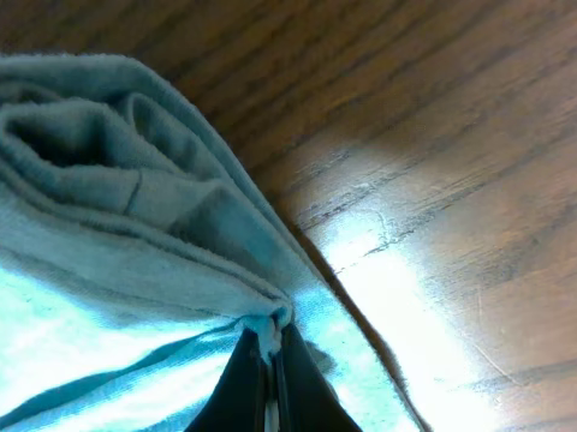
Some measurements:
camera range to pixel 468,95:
7.6 centimetres
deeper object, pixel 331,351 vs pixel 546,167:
pixel 331,351
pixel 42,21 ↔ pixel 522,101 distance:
9.1 centimetres
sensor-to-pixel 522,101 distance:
7.7 centimetres
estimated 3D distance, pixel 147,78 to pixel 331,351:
8.0 centimetres
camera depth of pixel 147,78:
7.1 centimetres
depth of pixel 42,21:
6.8 centimetres
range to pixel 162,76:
7.3 centimetres
